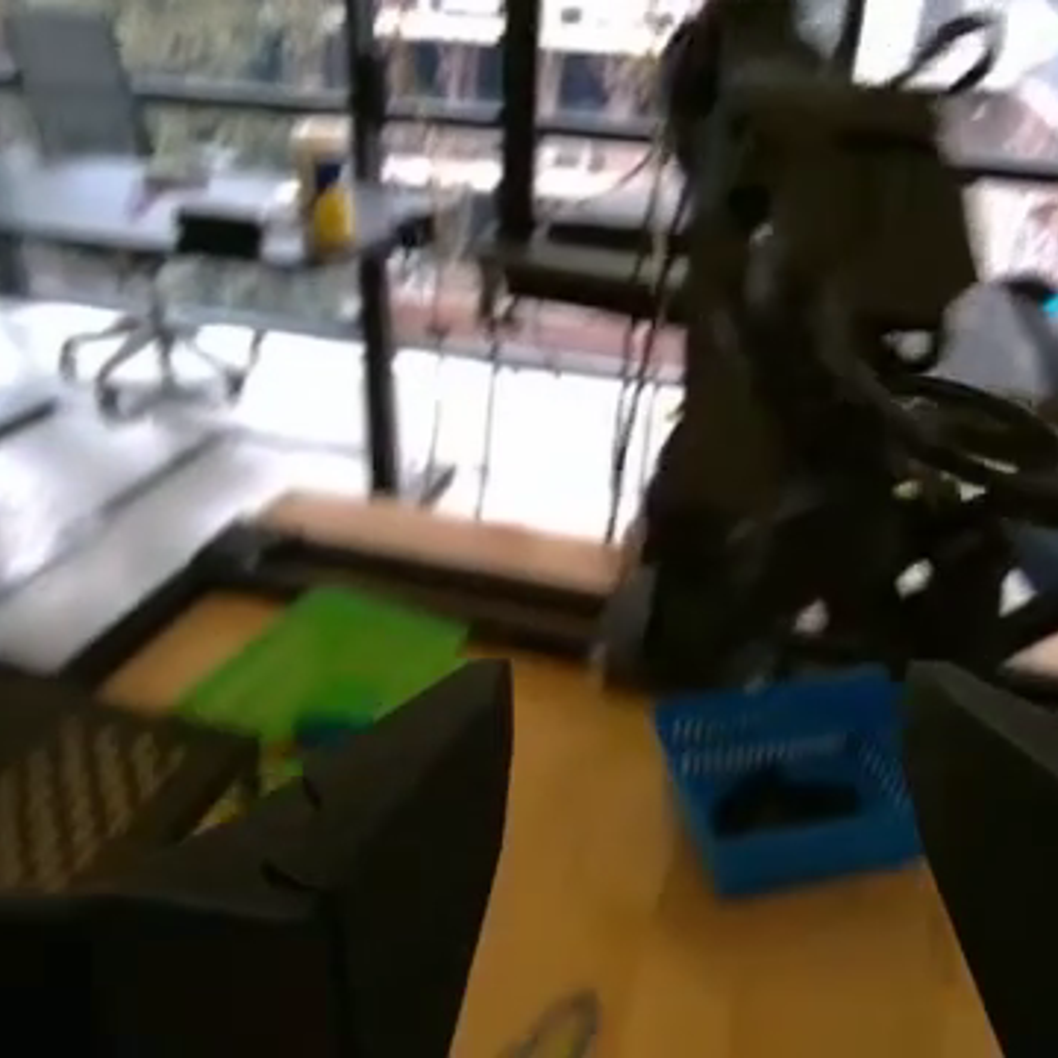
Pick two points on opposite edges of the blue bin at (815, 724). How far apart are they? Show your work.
True span ≈ 11.7 cm
Edges: (775, 686), (803, 881)
Apparent span = √((803 − 775)² + (881 − 686)²) = 197 px
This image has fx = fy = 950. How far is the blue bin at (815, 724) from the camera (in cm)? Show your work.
Distance = focal length × true span / apparent span = 950 × 11.7 / 197 = 56.4 cm
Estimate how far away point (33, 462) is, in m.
2.648
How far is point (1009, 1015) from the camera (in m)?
0.083
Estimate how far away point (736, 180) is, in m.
0.347
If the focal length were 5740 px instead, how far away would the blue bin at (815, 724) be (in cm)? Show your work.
Distance = focal length × true span / apparent span = 5740 × 11.7 / 197 = 340.9 cm
